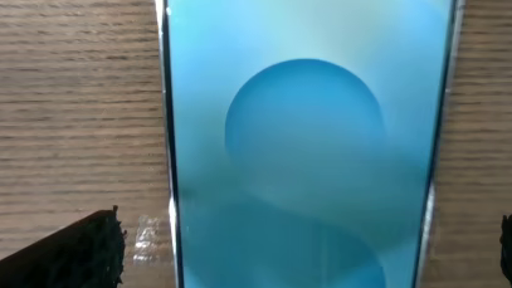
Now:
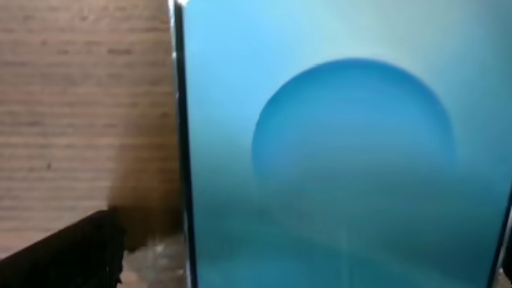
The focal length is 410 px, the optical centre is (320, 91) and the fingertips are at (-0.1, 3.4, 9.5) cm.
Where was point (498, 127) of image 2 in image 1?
[416, 110]
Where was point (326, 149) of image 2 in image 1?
[285, 131]
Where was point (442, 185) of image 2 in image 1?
[376, 158]
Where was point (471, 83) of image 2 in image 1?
[392, 76]
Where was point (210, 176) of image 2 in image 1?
[191, 154]
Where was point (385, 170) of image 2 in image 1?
[332, 147]
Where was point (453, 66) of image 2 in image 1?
[377, 63]
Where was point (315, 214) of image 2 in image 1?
[278, 185]
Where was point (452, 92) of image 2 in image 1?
[379, 84]
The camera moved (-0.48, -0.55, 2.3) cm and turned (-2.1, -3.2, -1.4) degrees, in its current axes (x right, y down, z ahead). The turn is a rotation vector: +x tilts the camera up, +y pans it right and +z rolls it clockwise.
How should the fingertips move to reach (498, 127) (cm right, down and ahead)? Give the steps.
Match in image 1: (416, 110)
Lens distortion: small
Without the rotation = (416, 110) rotated by (2.1, 3.2, 1.4) degrees = (440, 98)
Disparity in x = 440 - 498 = -58 px
Pixels from centre = 440 - 320 = 120 px
Depth = (focal length * move right - pixels from centre * move ahead) / disparity = (410 * (-0.48) - 120 * 2.3) / (-58) = (-196.8 - 276) / (-58) = -472.8 / (-58) = 8.2 cm
Right of the camera = (x - centre x) * depth / focal length = (498 - 320) * 8.2 / 410 = 3.6 cm
Down from the camera = (y - centre y) * depth / focal length = (127 - 91) * 8.2 / 410 = 0.7 cm
From the fingertips = (right, down, depth) - fingertips = (3.6, 0.7, 8.2) - (-0.1, 3.4, 9.5) = (3.7, -2.7, -1.3) cm
Between the fingers? no
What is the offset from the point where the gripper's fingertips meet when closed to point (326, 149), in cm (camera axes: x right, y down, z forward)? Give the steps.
Match in image 1: (285, 131)
Lens distortion: small
Without the rotation = (285, 131) rotated by (2.1, 3.2, 1.4) degrees = (307, 115)
Disparity in y = 115 - 149 = -34 px
Pixels from centre = 115 - 91 = 24 px
Depth = (focal length * move down - pixels from centre * move ahead) / disparity = (410 * (-0.55) - 24 * 2.3) / (-34) = (-225.5 - 55.2) / (-34) = -280.7 / (-34) = 8.3 cm
Right of the camera = (x - centre x) * depth / focal length = (326 - 320) * 8.3 / 410 = 0.1 cm
Down from the camera = (y - centre y) * depth / focal length = (149 - 91) * 8.3 / 410 = 1.2 cm
From the fingertips = (right, down, depth) - fingertips = (0.1, 1.2, 8.3) - (-0.1, 3.4, 9.5) = (0.2, -2.2, -1.2) cm
Between the fingers? no
